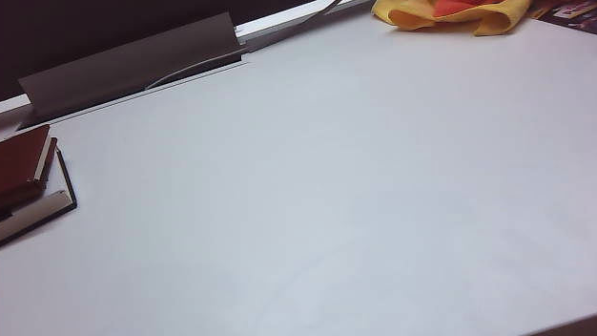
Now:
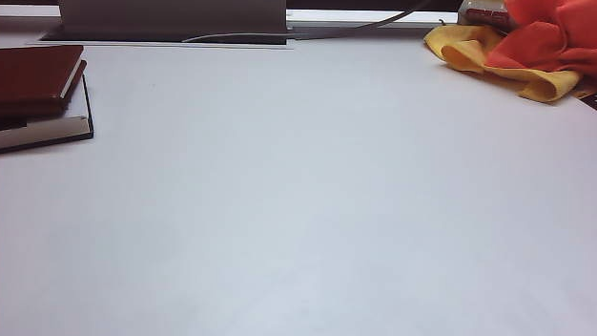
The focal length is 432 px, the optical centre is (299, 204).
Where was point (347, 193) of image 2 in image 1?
[321, 185]
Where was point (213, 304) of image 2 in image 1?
[209, 332]
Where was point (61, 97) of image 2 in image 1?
[36, 179]
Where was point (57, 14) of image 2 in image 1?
[28, 102]
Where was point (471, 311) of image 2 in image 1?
[459, 265]
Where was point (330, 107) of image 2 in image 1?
[292, 107]
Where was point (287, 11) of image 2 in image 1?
[237, 28]
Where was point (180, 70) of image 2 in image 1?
[147, 117]
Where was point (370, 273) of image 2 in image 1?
[354, 257]
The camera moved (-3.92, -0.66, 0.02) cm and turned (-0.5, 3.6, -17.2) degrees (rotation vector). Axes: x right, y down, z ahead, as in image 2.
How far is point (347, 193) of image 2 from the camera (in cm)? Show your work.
In image 1: (321, 185)
Lens distortion: small
With the camera's turn undone = (321, 185) rotated by (0.5, -3.6, 17.2) degrees = (299, 185)
Parallax in x = 299 - 347 = -48 px
Pixels from centre = 299 - 299 = 0 px
Depth = (focal length * move right - pixels from centre * move ahead) / parallax = (432 * (-3.92) - 0 * 0.02) / (-48) = (-1693.44 - 0) / (-48) = -1693.44 / (-48) = 35.3 cm
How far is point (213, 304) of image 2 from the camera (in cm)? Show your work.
In image 1: (209, 332)
Lens distortion: small
With the camera's turn undone = (209, 332) rotated by (0.5, -3.6, 17.2) degrees = (147, 293)
Parallax in x = 147 - 213 = -66 px
Pixels from centre = 147 - 299 = -152 px
Depth = (focal length * move right - pixels from centre * move ahead) / parallax = (432 * (-3.92) - (-152) * 0.02) / (-66) = (-1693.44 - (-3.04)) / (-66) = -1690.4 / (-66) = 25.6 cm
